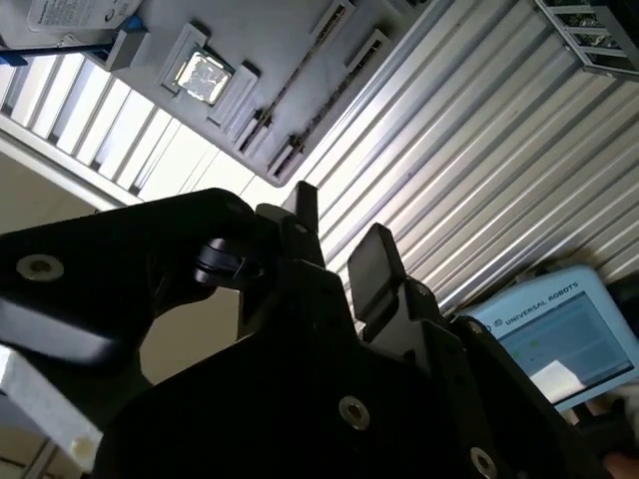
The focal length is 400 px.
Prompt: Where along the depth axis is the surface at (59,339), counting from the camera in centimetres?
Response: 6.5 centimeters

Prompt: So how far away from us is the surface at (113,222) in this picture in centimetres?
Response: 8.6 centimeters

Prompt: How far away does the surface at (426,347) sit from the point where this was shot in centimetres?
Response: 9.2 centimeters

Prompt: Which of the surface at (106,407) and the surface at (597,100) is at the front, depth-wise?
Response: the surface at (106,407)

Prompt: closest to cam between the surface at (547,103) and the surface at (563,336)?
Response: the surface at (547,103)

